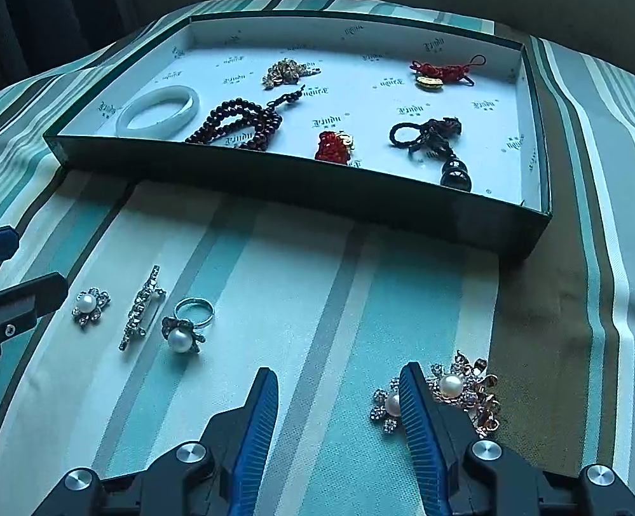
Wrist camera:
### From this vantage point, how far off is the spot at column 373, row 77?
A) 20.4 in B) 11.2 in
B) 11.2 in

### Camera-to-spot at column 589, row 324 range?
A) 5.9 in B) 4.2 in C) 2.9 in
A) 5.9 in

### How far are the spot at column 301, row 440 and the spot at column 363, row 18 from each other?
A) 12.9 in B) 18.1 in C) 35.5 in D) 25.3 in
A) 12.9 in

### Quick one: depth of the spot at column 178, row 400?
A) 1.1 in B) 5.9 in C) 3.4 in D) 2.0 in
B) 5.9 in

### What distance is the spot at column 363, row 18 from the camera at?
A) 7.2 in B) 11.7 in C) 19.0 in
B) 11.7 in

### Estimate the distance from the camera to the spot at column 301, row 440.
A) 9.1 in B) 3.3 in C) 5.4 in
C) 5.4 in

